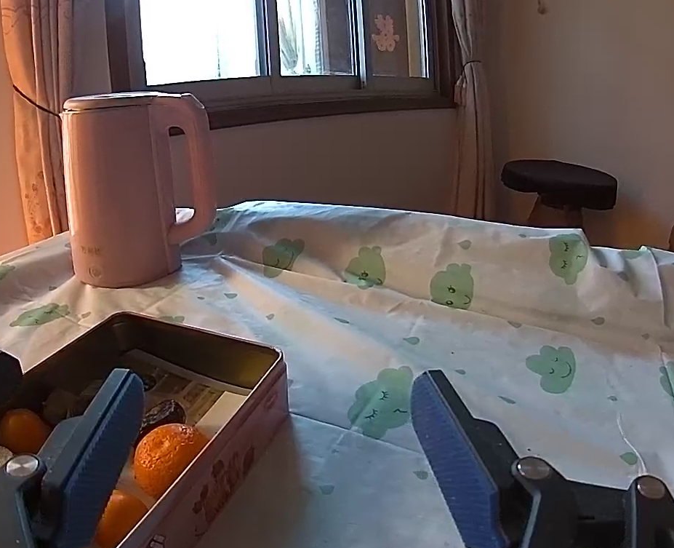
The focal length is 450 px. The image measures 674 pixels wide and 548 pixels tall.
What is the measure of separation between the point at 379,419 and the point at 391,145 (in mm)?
1811

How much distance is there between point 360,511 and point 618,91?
2.50 metres

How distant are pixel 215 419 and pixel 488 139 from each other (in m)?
2.34

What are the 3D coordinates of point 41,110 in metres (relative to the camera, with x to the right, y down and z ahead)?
(-0.676, -0.380, 0.820)

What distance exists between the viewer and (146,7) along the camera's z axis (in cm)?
108.8

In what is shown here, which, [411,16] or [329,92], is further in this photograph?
[411,16]

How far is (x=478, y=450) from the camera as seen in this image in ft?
0.28

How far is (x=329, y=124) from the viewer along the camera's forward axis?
1.65 m

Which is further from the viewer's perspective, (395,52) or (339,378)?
(395,52)

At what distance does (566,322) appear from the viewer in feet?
1.24

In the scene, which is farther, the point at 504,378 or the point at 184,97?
the point at 184,97

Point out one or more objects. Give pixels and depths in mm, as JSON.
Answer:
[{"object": "tin", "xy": [195, 490], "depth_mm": 188}, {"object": "cloud-print cloth", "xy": [487, 337], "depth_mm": 375}]

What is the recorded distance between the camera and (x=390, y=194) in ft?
6.63

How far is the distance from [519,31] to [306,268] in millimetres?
2415

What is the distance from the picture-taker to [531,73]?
2.18m

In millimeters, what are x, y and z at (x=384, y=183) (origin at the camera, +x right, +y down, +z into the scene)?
(220, -404, 1974)

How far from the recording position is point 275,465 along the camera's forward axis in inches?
9.73

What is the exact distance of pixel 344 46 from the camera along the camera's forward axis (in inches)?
70.45
